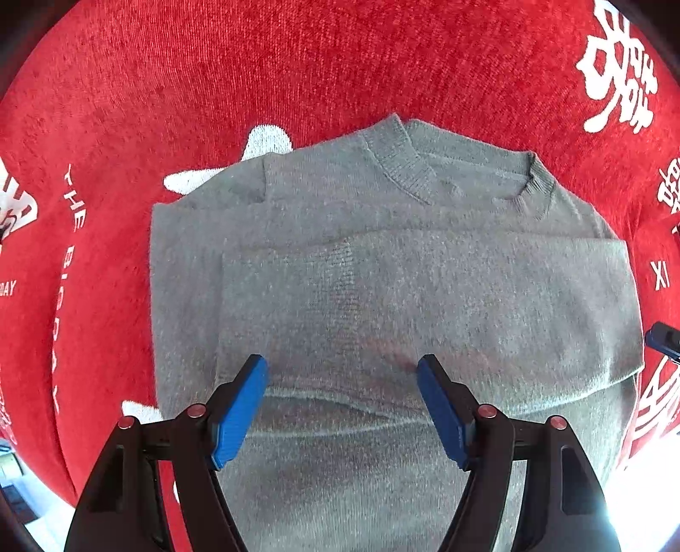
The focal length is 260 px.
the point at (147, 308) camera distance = 153 millimeters
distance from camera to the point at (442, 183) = 176 millimeters
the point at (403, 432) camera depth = 130 millimeters
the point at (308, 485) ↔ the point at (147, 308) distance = 160 millimeters
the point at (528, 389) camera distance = 126 millimeters
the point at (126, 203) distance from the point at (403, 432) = 296 millimeters
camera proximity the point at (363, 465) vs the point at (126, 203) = the point at (363, 465)
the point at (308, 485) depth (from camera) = 118 millimeters
